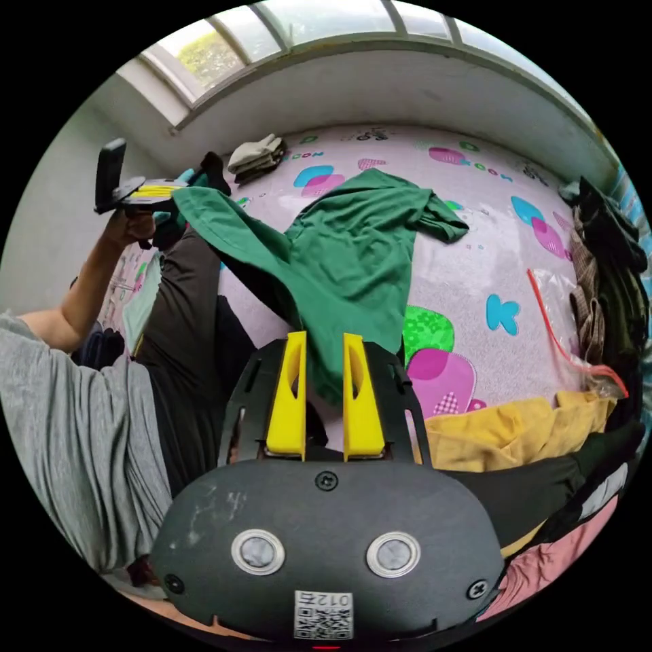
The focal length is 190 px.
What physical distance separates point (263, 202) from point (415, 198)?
55.9cm

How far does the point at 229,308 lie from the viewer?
1.743 feet

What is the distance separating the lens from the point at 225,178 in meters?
0.79

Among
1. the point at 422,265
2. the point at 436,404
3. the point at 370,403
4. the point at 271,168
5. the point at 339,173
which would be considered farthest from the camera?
the point at 271,168

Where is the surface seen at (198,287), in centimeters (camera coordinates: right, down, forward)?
(-37.2, -13.2, 47.7)

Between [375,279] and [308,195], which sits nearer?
[375,279]

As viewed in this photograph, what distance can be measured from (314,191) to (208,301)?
51.6cm

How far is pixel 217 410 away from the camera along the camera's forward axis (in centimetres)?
37.8

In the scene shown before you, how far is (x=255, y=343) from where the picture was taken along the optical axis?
480 mm

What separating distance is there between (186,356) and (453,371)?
61.7 centimetres

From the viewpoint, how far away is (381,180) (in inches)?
18.91

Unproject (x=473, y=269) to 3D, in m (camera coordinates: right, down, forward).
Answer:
(0.356, -0.153, 0.371)

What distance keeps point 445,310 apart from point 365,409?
39.7 cm

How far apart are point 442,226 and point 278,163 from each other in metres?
0.82

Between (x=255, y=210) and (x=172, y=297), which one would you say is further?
(x=255, y=210)

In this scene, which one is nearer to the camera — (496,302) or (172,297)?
(496,302)

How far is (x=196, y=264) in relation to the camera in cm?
49.0

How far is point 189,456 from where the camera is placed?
0.839 feet

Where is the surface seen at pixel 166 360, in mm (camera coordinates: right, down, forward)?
(-400, 68, 376)

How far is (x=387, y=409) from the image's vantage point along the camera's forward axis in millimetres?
72

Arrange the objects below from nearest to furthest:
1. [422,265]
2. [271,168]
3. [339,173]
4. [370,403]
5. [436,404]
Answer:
[370,403]
[436,404]
[422,265]
[339,173]
[271,168]

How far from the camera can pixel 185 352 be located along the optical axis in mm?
406

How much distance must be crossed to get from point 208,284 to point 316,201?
41.5cm
